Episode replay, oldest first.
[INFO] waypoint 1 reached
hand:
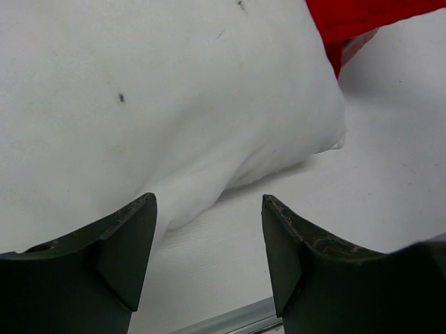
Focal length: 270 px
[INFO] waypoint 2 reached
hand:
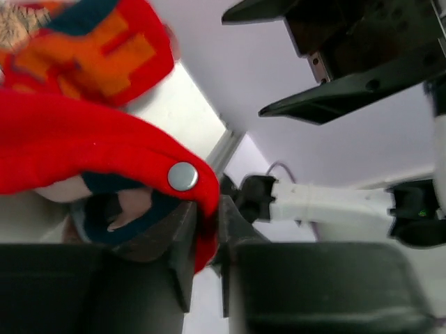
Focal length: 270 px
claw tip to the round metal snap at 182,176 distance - 2.5 centimeters
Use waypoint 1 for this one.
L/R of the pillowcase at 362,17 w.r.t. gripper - Right
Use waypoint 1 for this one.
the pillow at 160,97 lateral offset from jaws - Left 3.3 centimeters
